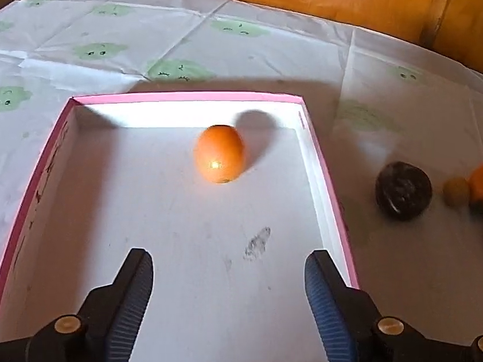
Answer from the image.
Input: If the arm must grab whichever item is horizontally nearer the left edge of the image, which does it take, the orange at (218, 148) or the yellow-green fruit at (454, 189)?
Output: The orange
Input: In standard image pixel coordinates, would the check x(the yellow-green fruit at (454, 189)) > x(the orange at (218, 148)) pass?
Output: Yes
